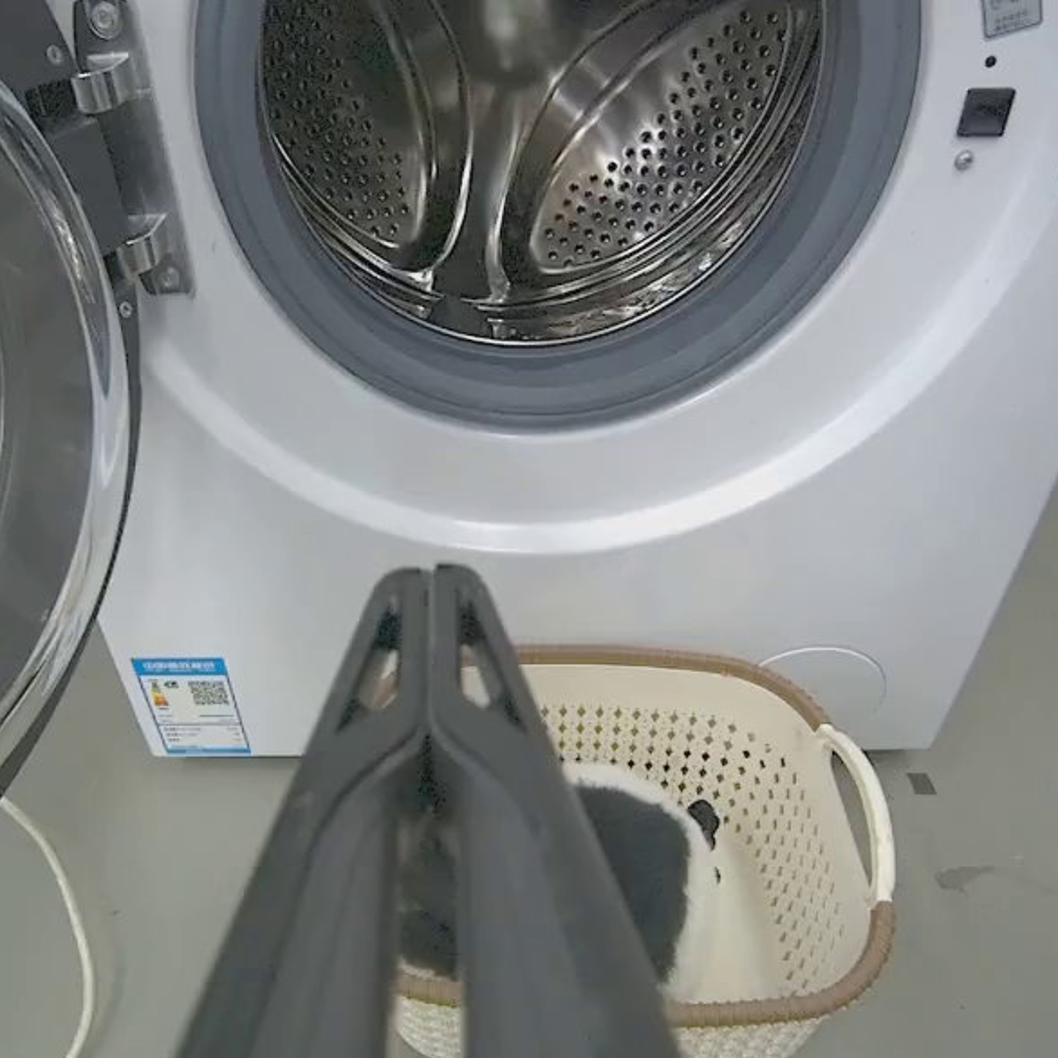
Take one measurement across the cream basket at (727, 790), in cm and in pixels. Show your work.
Actual size: about 23.4 cm
Edges: (670, 653), (822, 1019)
Apparent size = sqrt((822 - 670)^2 + (1019 - 653)^2) = 396 px
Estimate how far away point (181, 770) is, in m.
0.714
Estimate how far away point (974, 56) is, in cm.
38.7
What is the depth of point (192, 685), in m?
0.632
